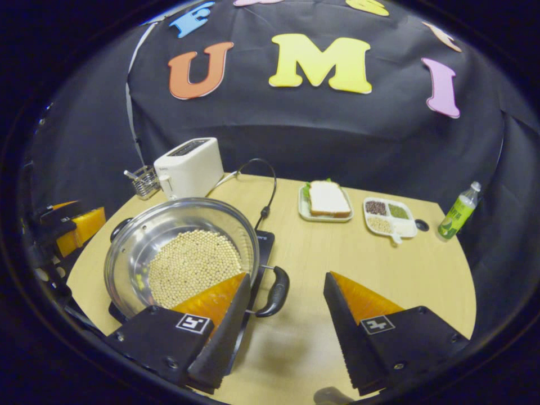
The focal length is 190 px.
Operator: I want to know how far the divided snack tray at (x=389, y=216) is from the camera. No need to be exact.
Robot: 0.43 m
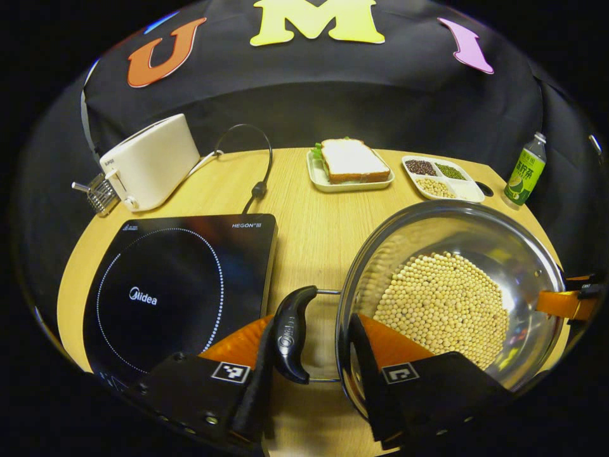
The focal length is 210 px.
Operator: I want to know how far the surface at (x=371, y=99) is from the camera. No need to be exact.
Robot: 0.39 m
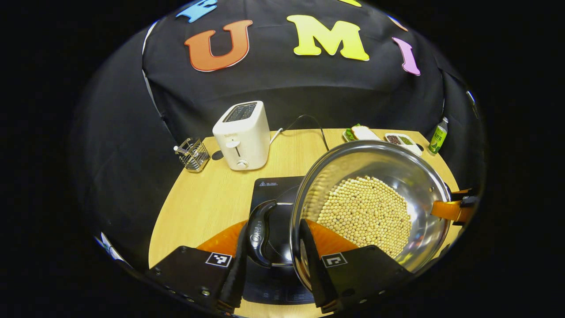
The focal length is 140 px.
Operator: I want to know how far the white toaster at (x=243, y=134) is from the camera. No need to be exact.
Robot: 0.32 m
